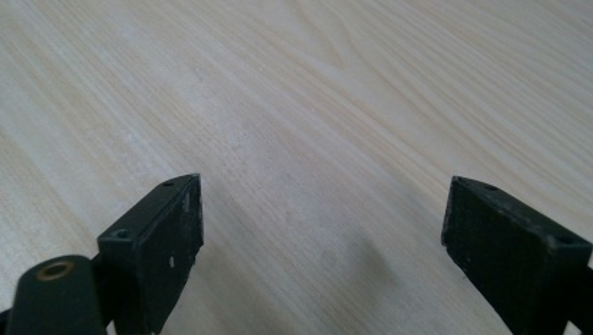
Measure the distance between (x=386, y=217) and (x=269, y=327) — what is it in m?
0.06

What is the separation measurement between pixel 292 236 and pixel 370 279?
33mm

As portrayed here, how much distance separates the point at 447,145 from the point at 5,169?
0.18 metres

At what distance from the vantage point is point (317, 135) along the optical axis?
0.14m

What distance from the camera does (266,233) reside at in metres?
0.12

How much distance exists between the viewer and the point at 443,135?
0.492 ft

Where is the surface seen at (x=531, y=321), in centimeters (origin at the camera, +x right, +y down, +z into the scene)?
(5.0, 3.3, 6.7)

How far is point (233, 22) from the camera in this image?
155 millimetres

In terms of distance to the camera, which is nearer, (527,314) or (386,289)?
(527,314)

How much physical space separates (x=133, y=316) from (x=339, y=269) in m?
0.07

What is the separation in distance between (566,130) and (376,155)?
0.11m

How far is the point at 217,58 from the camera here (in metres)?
0.14

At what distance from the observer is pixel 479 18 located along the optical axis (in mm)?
194

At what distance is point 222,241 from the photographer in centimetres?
11.1

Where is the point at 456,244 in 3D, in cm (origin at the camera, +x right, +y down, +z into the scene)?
(4.6, 2.2, 9.1)

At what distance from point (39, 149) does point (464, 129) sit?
181 mm

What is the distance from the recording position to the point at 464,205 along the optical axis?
0.09m

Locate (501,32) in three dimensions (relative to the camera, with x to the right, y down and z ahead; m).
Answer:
(0.125, -0.082, 0.192)

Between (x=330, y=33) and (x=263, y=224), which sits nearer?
(x=263, y=224)

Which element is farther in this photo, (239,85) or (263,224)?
(239,85)

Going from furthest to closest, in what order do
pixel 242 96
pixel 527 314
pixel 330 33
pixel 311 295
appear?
pixel 330 33, pixel 242 96, pixel 311 295, pixel 527 314

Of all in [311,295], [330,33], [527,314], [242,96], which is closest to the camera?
[527,314]

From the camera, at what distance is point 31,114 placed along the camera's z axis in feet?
0.38
